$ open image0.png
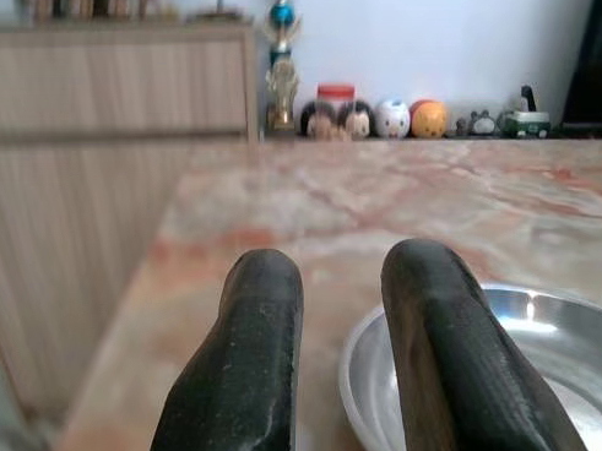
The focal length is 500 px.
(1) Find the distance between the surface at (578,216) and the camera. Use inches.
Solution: 20.3 in
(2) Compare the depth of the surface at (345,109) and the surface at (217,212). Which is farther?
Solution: the surface at (345,109)
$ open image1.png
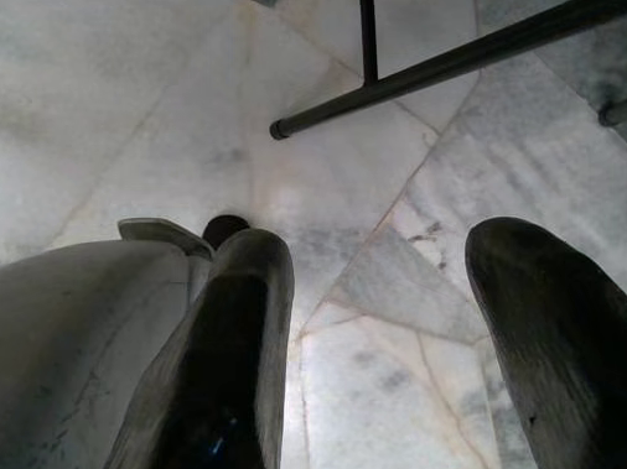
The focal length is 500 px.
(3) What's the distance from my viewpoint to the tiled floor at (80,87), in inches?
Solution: 24.3 in
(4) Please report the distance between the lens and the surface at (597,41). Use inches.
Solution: 25.9 in
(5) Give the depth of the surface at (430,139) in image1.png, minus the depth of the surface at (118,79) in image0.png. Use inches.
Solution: -7.8 in
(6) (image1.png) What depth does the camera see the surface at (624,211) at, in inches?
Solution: 26.6 in
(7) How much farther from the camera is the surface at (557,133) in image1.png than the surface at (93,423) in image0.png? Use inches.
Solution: 15.8 in
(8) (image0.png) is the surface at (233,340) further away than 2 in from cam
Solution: yes
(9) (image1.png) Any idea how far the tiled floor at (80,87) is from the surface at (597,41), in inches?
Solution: 26.9 in
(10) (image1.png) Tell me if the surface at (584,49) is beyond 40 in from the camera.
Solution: no
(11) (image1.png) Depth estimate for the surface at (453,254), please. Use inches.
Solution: 26.0 in
